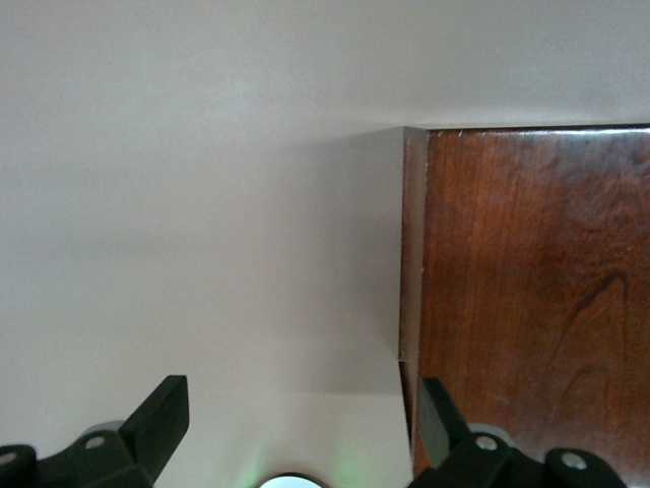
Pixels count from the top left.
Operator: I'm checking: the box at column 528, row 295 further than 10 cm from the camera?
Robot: yes
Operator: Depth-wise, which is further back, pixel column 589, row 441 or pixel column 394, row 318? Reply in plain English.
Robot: Pixel column 394, row 318 is farther.
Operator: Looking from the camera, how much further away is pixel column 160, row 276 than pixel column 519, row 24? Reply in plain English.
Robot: It's 14.7 cm deeper.
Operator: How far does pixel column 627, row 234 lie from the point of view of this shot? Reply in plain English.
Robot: Roughly 30.8 cm from the viewpoint.
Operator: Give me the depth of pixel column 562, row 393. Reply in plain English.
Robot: That's 35.6 cm.
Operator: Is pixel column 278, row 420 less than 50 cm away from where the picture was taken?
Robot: no
